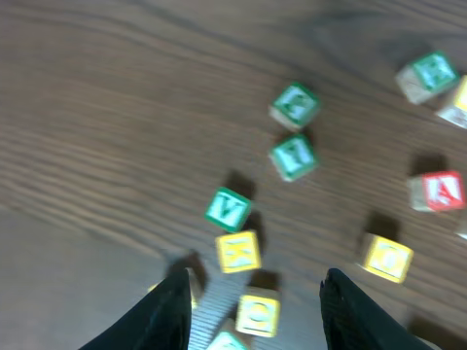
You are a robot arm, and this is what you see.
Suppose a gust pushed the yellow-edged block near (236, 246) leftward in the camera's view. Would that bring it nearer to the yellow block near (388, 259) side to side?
no
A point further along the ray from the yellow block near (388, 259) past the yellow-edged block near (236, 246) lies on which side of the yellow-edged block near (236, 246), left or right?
left
